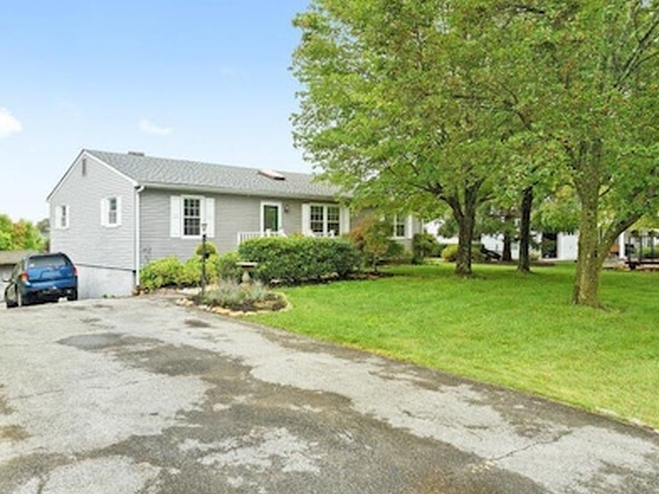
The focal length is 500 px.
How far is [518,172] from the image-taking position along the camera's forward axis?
397 inches

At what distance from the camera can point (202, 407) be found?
4854mm

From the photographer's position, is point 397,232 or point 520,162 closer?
point 520,162

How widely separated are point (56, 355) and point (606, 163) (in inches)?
409

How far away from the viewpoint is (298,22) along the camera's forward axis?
1669cm

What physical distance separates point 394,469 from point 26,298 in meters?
14.2

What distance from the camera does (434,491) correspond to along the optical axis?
346cm

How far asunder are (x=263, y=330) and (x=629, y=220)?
26.1 feet

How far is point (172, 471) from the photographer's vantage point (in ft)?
11.5

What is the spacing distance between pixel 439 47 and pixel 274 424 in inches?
364

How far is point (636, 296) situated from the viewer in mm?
14067

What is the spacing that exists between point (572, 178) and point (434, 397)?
7.21 m

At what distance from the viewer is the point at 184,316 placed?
34.1 feet

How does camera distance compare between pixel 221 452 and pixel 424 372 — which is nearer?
pixel 221 452

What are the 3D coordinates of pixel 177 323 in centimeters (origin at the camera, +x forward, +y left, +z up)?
(955, 297, -149)

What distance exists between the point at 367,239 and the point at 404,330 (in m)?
8.86

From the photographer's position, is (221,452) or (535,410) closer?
(221,452)

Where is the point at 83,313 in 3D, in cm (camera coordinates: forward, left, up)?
(1065, 543, -146)

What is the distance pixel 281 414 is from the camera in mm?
4776

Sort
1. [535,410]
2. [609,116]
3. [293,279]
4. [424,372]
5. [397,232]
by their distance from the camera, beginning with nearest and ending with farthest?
[535,410]
[424,372]
[609,116]
[293,279]
[397,232]

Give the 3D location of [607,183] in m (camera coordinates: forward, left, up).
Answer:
(11.87, -6.15, 1.41)

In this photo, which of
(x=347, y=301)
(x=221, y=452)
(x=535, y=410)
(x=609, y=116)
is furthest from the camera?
(x=347, y=301)

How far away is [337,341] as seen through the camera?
332 inches
